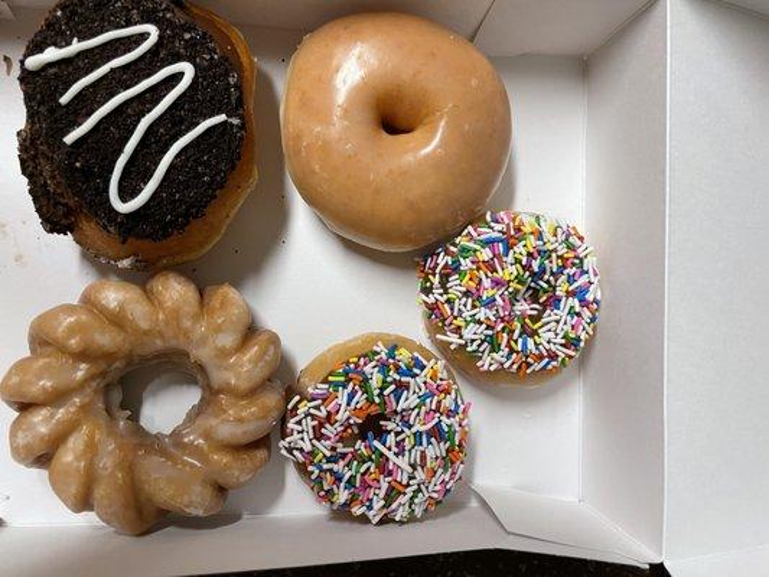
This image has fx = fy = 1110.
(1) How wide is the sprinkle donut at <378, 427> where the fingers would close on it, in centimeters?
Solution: My estimate is 7.3 centimeters.
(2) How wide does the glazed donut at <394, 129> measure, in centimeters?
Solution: Somewhere near 9.1 centimeters.
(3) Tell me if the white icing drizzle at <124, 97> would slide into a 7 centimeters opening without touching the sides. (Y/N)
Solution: Y
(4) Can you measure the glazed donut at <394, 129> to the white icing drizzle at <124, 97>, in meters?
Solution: Roughly 0.108 meters in a straight line.
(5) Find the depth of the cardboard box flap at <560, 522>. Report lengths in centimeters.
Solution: The cardboard box flap at <560, 522> sits about 44.0 centimeters away.
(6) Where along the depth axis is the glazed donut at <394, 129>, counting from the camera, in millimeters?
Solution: About 442 millimeters.
